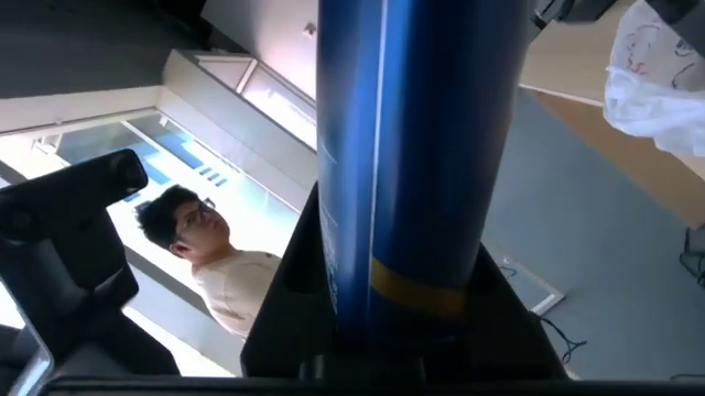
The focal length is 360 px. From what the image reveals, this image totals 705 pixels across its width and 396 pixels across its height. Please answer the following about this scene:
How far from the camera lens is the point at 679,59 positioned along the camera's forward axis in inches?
16.00
